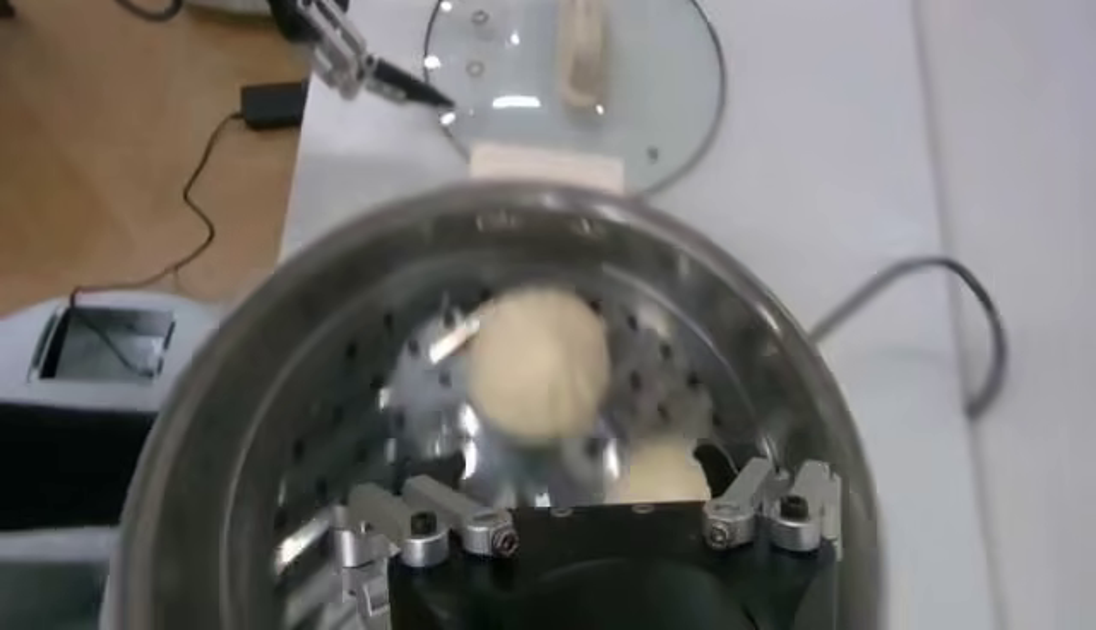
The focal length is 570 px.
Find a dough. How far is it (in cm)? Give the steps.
Pixel: (538, 353)
Edge pixels: (539, 288), (539, 442)
Size in pixels = 442 - 288 = 154 px
Physical size ≈ 7.9 cm
Depth = focal length · physical size / size in pixels = 570 · 7.9 / 154 = 29.2 cm
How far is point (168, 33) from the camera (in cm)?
132.5
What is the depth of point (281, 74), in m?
1.321
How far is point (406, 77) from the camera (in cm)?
38.2
